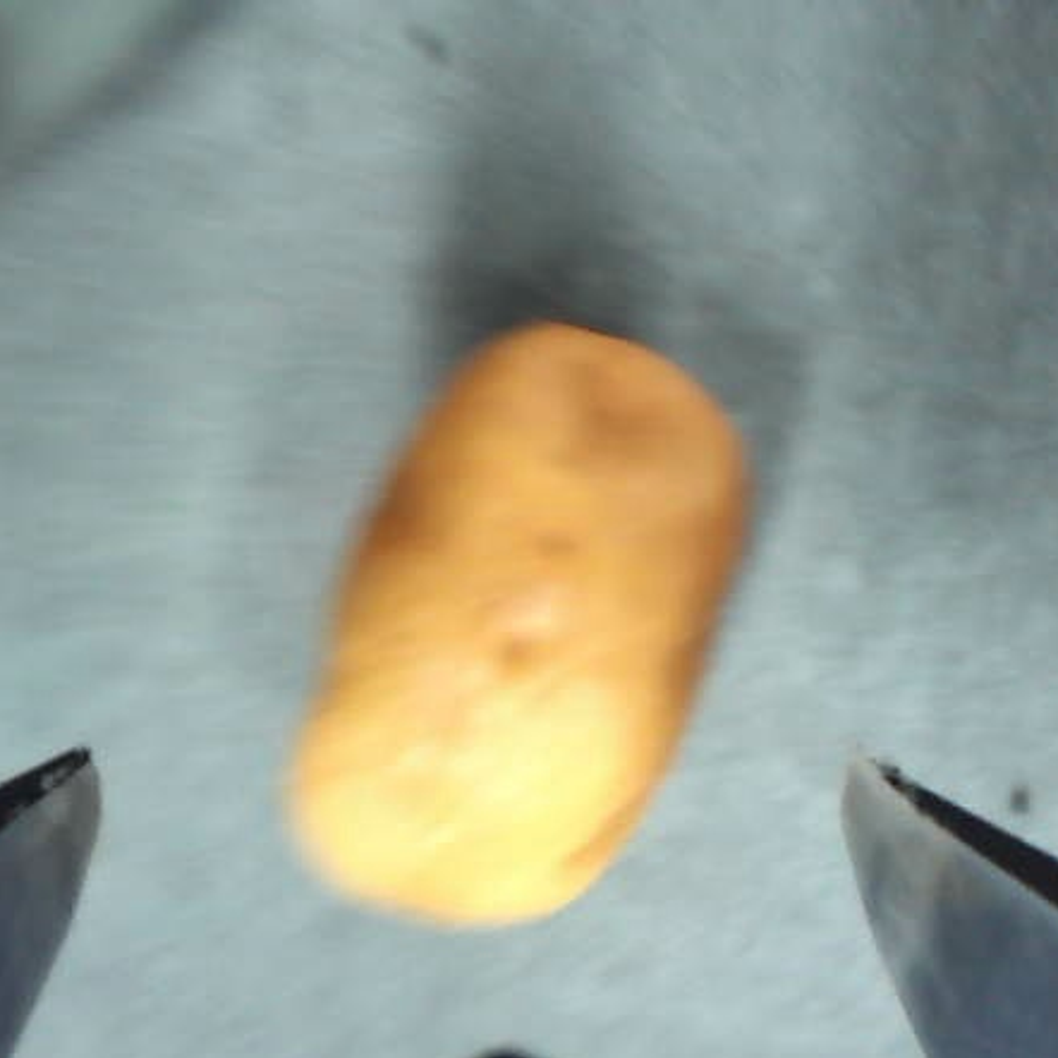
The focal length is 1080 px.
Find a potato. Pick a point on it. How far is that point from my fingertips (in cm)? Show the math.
Where the fingertips would meet: pixel (492, 779), depth ≈ 13.4 cm
Potato: pixel (527, 628), depth ≈ 14.8 cm
Forward = object depth - fingertip depth = 14.8 - 13.4 = 1.4 cm
Right of the fingertips ≈ 0.5 cm
Down from the fingertips ≈ -1.8 cm
Distance = √(forward² + right² + down²) = √(1.4² + 0.5² + (-1.8)²) = 2.3 cm
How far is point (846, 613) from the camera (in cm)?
18.8
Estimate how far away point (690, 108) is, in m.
0.181
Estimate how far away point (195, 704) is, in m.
0.215
